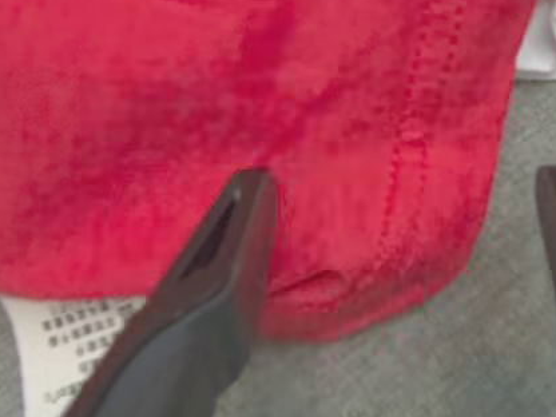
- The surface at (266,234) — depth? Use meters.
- 0.098 m
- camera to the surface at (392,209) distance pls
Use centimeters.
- 10.4 cm
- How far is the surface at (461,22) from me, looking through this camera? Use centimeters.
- 9.5 cm
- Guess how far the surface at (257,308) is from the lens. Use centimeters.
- 9.2 cm
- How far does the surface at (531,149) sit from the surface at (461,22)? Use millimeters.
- 34 mm
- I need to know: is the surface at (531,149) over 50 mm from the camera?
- yes
